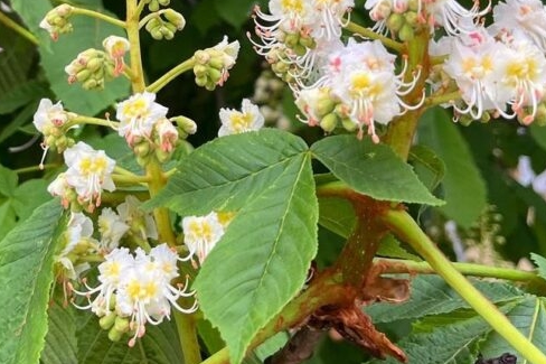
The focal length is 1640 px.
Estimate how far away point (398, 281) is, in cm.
53.6
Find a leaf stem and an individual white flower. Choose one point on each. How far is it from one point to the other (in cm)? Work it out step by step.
Leaf stem: at (460, 269), depth ≈ 55.0 cm
Individual white flower: at (364, 85), depth ≈ 50.6 cm
Offset across the image ≈ 7.5 cm
Depth offset = 55.0 − 50.6 = 4.4 cm
Distance = √(offset across the image² + depth offset²) = √(7.5² + 4.4²) = 8.7 cm
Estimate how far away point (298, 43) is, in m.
0.537
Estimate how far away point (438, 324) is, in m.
0.550
